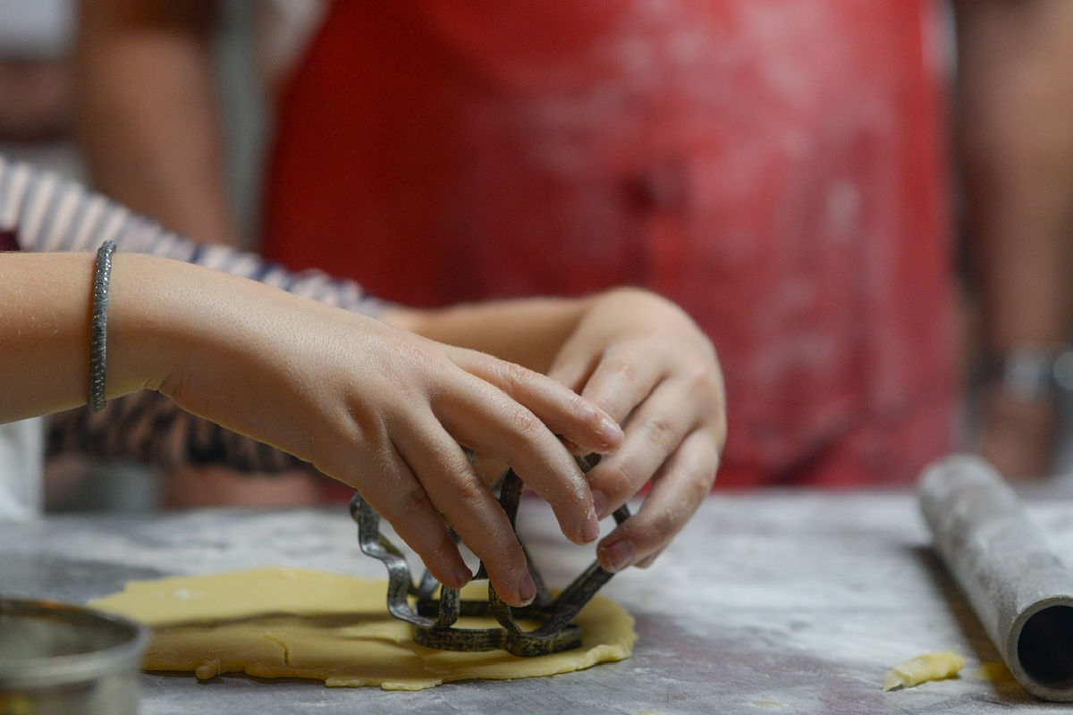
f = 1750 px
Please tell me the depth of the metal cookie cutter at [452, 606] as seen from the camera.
roughly 0.569 meters
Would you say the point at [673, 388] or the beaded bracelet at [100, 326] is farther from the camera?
the point at [673, 388]
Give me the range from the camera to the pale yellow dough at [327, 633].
roughly 0.593 meters
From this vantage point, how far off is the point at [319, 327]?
roughly 0.538 meters
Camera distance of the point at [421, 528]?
roughly 0.543 meters
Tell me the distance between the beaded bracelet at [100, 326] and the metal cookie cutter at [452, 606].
roughly 0.145 meters
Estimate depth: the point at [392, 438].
roughly 0.534 meters
